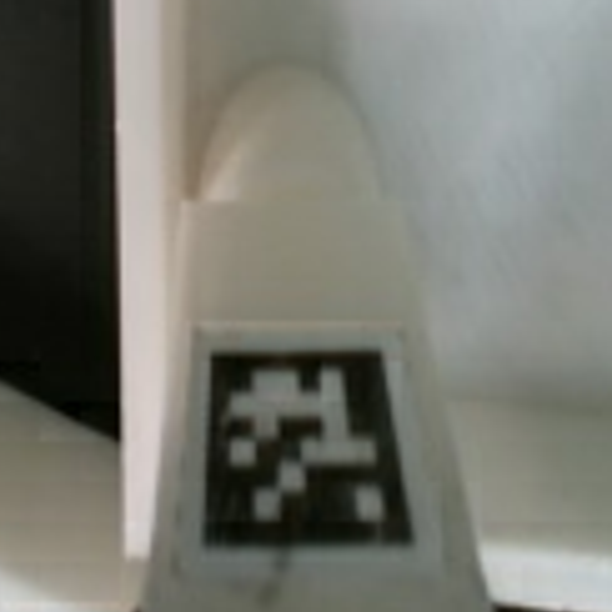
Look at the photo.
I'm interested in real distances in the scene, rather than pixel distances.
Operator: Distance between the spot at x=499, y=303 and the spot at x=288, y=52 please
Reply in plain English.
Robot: A straight line from the spot at x=499, y=303 to the spot at x=288, y=52 would be 1.9 inches long.
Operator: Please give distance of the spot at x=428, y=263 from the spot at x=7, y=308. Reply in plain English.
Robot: The vector from the spot at x=428, y=263 to the spot at x=7, y=308 has a length of 3.3 inches.
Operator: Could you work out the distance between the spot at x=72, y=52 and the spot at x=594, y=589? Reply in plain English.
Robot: Measured in 3D, the distance from the spot at x=72, y=52 to the spot at x=594, y=589 is 4.3 inches.
